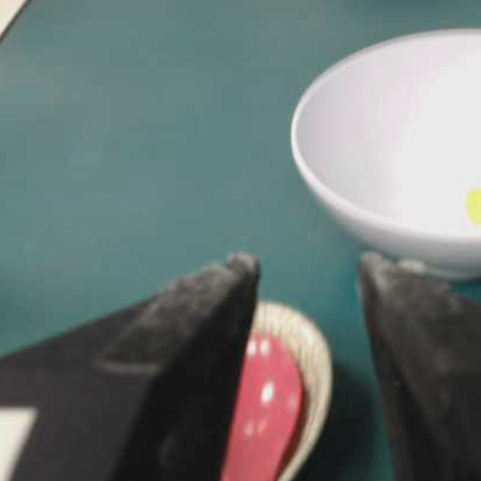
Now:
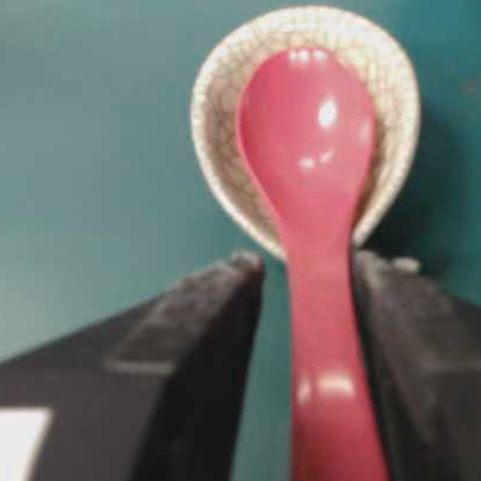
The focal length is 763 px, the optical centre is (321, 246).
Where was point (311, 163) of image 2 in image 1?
[251, 429]
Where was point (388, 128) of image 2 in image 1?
[311, 401]
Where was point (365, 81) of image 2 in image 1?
[297, 362]
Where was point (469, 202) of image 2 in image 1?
[374, 454]
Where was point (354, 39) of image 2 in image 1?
[291, 330]
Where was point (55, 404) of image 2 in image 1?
on the gripper
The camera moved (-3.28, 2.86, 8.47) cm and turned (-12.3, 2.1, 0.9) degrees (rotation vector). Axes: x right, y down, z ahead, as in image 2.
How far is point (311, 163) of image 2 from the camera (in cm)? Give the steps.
In image 1: (251, 429)
Lens distortion: small
Corrected for the turn = (251, 429) rotated by (12.3, -2.1, -0.9) degrees = (226, 263)
Shift in y = 263 - 163 = 100 px
Pixels from centre = 263 - 246 = 17 px
Depth = (focal length × move down - pixels from centre × move ahead) / shift = (763 × 2.86 - 17 × 8.47) / 100 = (2182.18 - 143.99) / 100 = 2038.19 / 100 = 20.4 cm
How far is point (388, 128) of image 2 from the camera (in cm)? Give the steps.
In image 1: (311, 401)
Lens distortion: small
Corrected for the turn = (311, 401) rotated by (12.3, -2.1, -0.9) degrees = (284, 236)
Shift in y = 236 - 128 = 108 px
Pixels from centre = 236 - 246 = -10 px
Depth = (focal length × move down - pixels from centre × move ahead) / shift = (763 × 2.86 - (-10) × 8.47) / 108 = (2182.18 - (-84.7)) / 108 = 2266.88 / 108 = 21.0 cm
